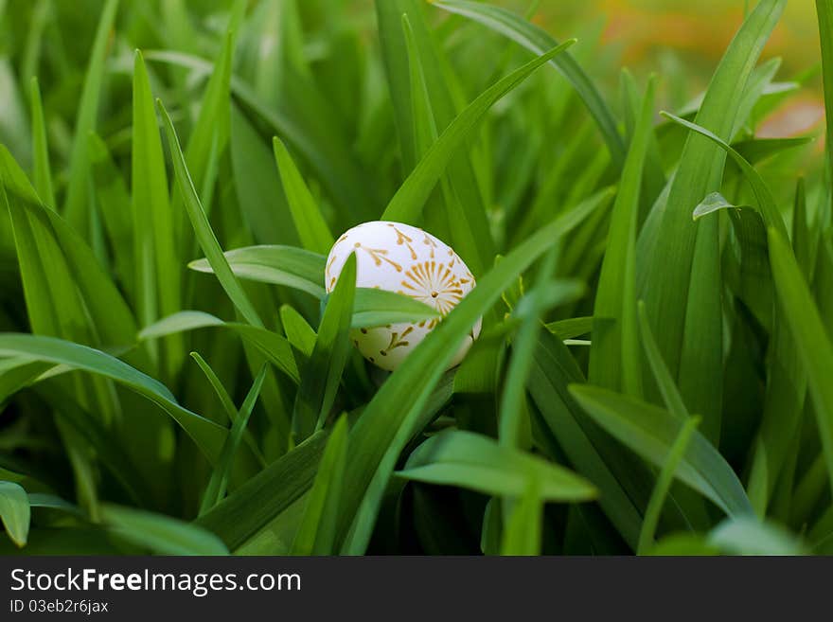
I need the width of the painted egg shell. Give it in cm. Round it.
approximately 4 centimeters
